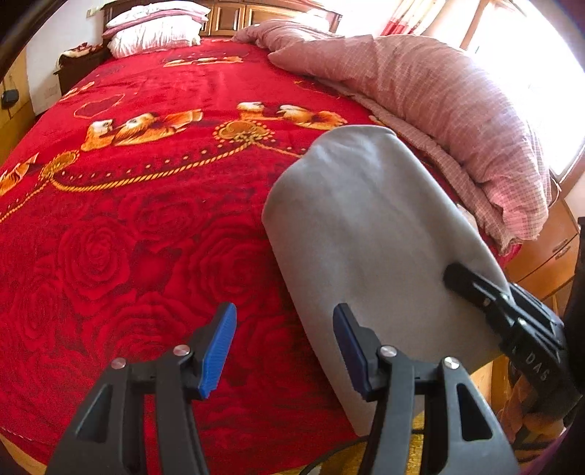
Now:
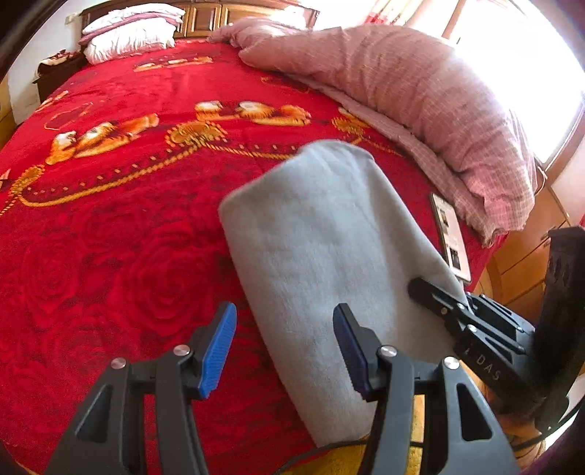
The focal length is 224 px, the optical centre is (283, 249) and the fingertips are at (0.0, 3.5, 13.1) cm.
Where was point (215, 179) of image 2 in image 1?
[270, 177]
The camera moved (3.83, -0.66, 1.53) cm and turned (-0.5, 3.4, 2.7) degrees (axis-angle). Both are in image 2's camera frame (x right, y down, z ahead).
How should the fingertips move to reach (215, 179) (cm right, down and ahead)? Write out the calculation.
In image 1: (270, 177)
Lens distortion: too large to triangulate
Depth by eye ≈ 21.4 cm
Right of the camera ≈ -6.9 cm
Down from the camera ≈ -7.2 cm
From the fingertips = (right, down, depth) - fingertips = (-6.9, -7.2, 21.4) - (0.0, 3.5, 13.1) = (-6.9, -10.7, 8.3) cm
Between the fingers? no
